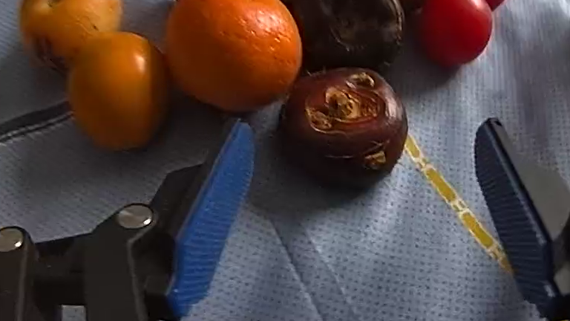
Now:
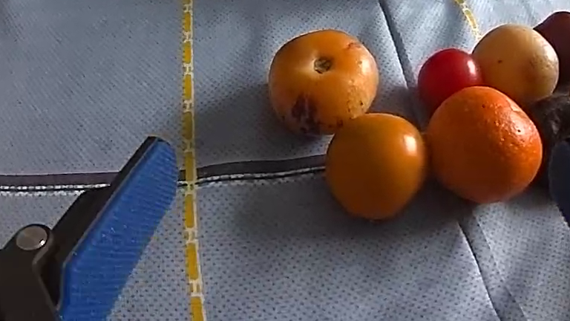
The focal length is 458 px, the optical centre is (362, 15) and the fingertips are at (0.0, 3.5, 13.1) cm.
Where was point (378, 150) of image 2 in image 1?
[98, 74]
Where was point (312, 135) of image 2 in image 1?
[64, 73]
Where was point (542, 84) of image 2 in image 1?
out of view
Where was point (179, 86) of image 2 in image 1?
out of view
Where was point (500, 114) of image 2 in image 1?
[222, 4]
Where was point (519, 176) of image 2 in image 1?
[259, 72]
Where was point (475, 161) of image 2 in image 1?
[199, 64]
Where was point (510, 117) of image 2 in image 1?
[237, 6]
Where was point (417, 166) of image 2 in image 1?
[146, 83]
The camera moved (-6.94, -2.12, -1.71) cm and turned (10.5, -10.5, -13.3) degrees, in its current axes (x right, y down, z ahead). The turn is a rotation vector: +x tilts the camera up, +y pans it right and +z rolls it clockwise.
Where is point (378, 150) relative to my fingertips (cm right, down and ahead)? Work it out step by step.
Match in image 1: (98, 74)
Lens distortion: too large to triangulate
Estimated depth ≈ 15.2 cm
Right of the camera = (x − centre x) × depth ÷ focal length = (378 − 362) × 15.2 ÷ 458 = 0.5 cm
Down from the camera = (y − centre y) × depth ÷ focal length = (150 − 15) × 15.2 ÷ 458 = 4.5 cm
Offset = (right, down, depth) − fingertips = (0.5, 4.5, 15.2) − (0.0, 3.5, 13.1) = (0.5, 1.0, 2.1) cm
Would closing now pinch that exact spot? no
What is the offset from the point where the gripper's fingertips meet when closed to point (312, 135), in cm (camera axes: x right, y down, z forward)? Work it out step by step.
Match in image 1: (64, 73)
Lens distortion: too large to triangulate
Estimated depth ≈ 17.4 cm
Right of the camera ≈ -2.0 cm
Down from the camera ≈ 4.7 cm
Offset = (right, down, depth) − fingertips = (-2.0, 4.7, 17.4) − (0.0, 3.5, 13.1) = (-2.0, 1.2, 4.3) cm
Would closing now pinch that exact spot? no
